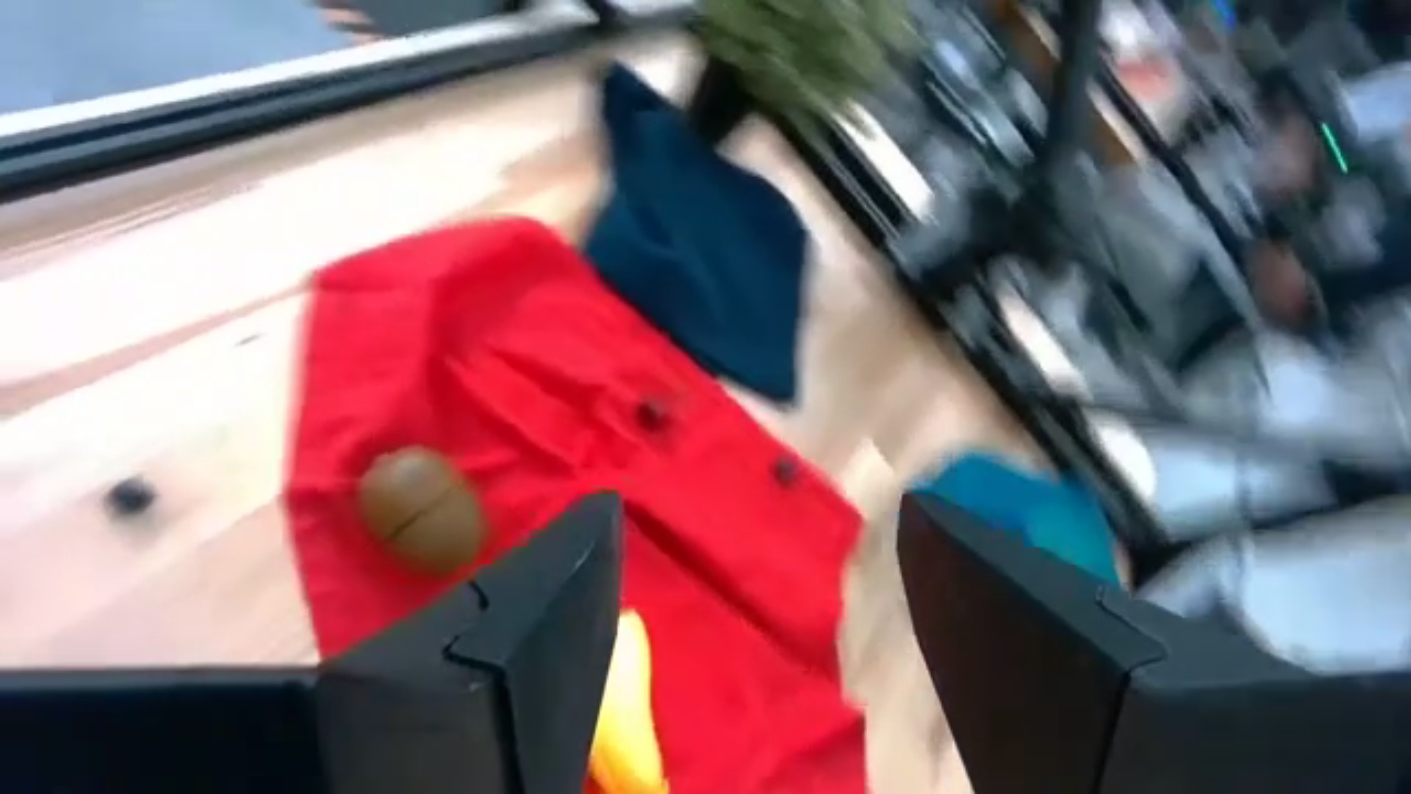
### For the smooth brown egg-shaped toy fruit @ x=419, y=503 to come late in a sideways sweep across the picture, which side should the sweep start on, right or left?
right

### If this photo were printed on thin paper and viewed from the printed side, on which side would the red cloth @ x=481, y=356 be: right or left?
left

